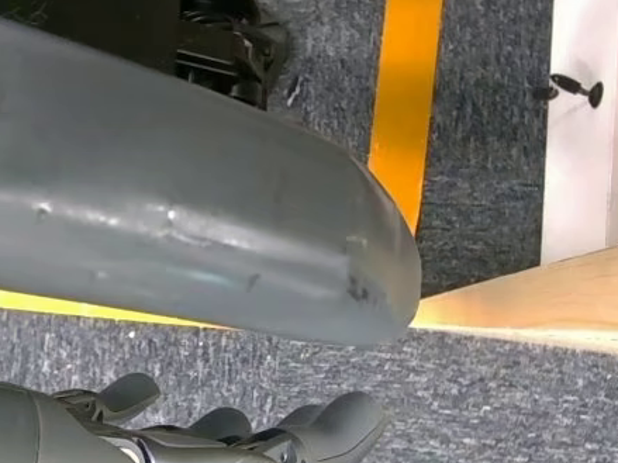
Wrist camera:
camera depth of point (335, 86): 705 millimetres.
measured depth of point (337, 118): 701 millimetres.
viewer distance to point (408, 379): 668 millimetres.
point (458, 145) camera range: 689 millimetres.
d(point (408, 379), point (335, 86)): 334 millimetres.
